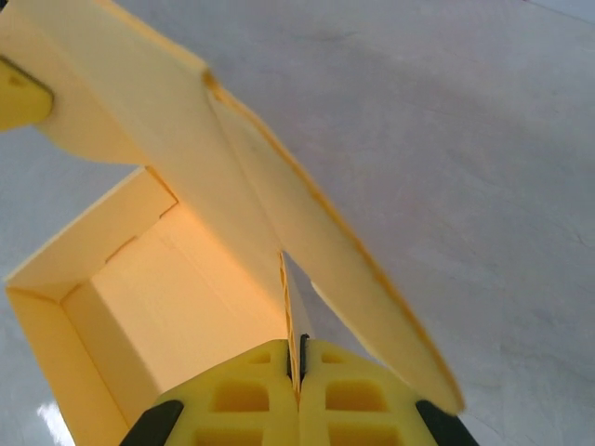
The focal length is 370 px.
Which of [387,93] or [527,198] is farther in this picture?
[387,93]

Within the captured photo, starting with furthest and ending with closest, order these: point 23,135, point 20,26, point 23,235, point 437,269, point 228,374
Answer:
point 23,135 > point 23,235 > point 437,269 > point 20,26 > point 228,374

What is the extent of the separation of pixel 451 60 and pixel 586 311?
223mm

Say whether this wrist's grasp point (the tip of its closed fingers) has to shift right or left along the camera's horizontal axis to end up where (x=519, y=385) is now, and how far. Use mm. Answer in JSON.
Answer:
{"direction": "right", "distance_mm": 130}

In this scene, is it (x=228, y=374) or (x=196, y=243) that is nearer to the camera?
(x=228, y=374)

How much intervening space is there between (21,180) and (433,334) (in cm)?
36.6

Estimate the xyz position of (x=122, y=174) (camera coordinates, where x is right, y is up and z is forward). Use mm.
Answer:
(-148, 43, 315)

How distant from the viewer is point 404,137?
29.2cm

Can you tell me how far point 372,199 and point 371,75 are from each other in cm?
12.5

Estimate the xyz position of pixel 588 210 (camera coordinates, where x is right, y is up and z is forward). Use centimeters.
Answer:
(20.2, 0.9, 24.7)

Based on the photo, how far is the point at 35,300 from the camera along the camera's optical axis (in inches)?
9.98

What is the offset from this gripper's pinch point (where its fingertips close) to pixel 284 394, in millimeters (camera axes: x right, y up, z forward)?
(-3, 5, -29)

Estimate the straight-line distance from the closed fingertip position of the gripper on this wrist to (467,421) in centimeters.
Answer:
16.9

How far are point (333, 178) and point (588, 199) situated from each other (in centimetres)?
17.8

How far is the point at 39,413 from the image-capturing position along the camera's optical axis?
241 mm

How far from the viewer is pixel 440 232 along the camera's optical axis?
0.838 ft

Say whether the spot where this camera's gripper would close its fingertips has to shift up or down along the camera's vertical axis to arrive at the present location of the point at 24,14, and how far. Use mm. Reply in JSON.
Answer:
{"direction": "up", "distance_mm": 113}

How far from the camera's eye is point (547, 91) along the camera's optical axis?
0.292 m

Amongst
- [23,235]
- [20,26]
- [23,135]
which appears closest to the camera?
[20,26]

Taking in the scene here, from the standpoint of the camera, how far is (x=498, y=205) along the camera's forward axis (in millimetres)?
258

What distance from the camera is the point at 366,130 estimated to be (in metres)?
0.300

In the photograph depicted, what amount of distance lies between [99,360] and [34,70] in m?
0.187

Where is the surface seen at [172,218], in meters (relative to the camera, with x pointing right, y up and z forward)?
(-0.088, 0.004, 0.267)

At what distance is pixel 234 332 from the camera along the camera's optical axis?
0.241m

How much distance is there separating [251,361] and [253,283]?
0.566ft

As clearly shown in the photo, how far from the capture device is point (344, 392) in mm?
69
